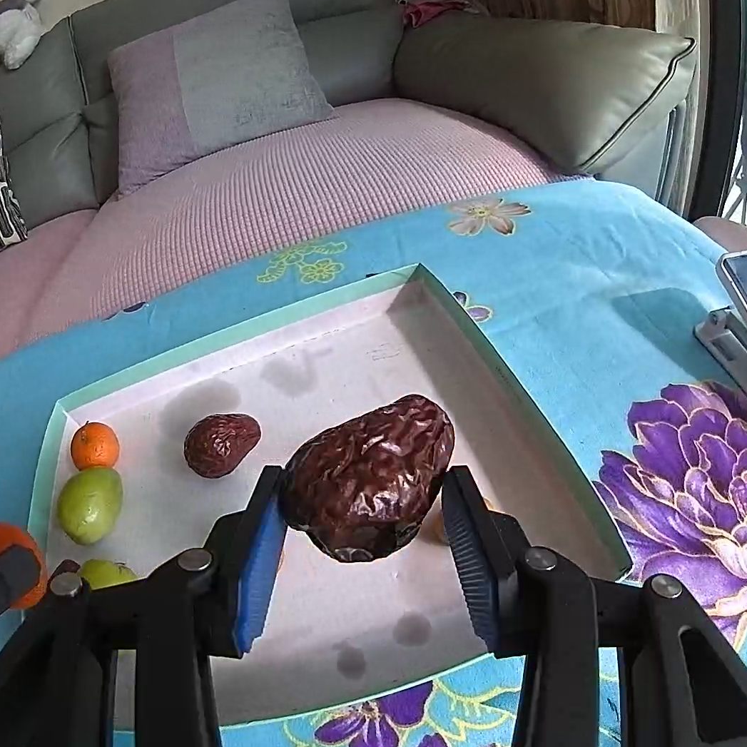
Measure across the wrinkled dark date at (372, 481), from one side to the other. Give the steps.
Actual span ~ 3.6 cm
Edge pixels: (347, 421), (400, 547)
Span in pixels = sqrt((400 - 347)**2 + (547 - 421)**2) = 137 px
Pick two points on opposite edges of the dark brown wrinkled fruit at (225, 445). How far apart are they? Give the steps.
Actual span ~ 3.0 cm
Edge pixels: (198, 421), (241, 460)
Span in pixels = sqrt((241 - 198)**2 + (460 - 421)**2) = 58 px
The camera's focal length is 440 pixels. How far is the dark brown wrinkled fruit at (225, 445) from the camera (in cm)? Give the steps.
Distance = focal length * actual span / span in pixels = 440 * 3.0 / 58 = 22.8 cm
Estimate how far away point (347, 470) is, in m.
0.101
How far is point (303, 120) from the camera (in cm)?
63.5
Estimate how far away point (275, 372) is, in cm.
27.6
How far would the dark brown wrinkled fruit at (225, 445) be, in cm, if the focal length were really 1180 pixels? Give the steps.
Distance = focal length * actual span / span in pixels = 1180 * 3.0 / 58 = 61.0 cm
